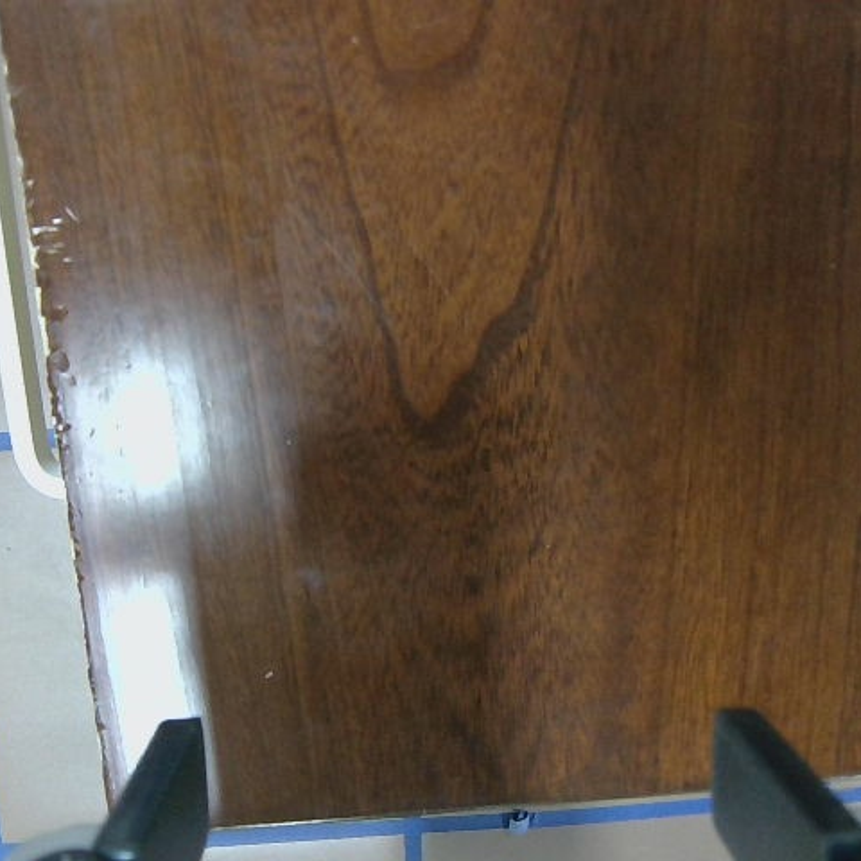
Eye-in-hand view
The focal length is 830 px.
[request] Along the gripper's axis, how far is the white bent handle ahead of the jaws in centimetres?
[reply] The white bent handle: 12 cm.
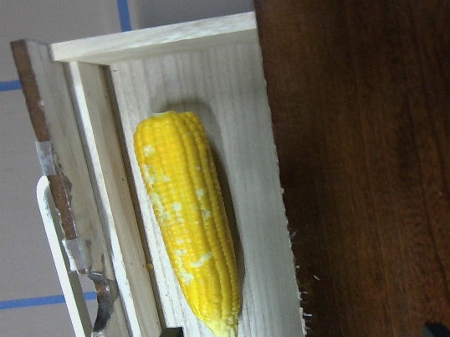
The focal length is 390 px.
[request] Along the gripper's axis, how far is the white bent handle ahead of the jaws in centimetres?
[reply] The white bent handle: 13 cm.
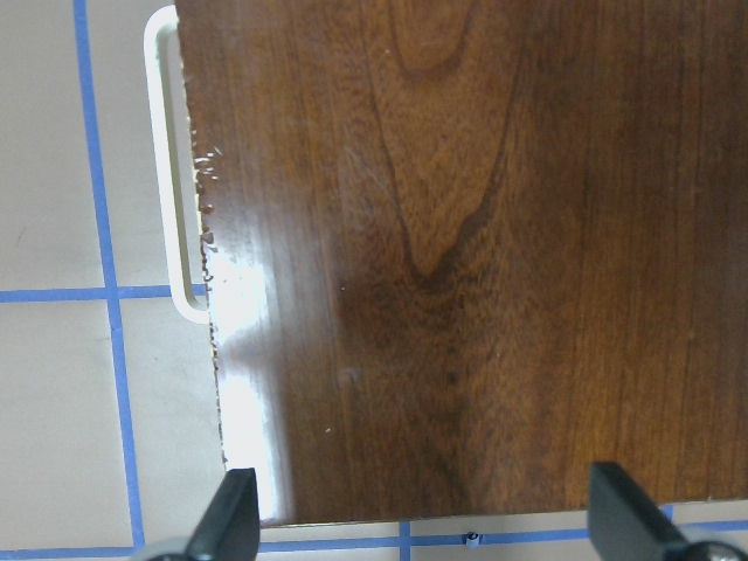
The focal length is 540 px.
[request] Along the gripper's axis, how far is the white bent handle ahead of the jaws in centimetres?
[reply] The white bent handle: 14 cm.
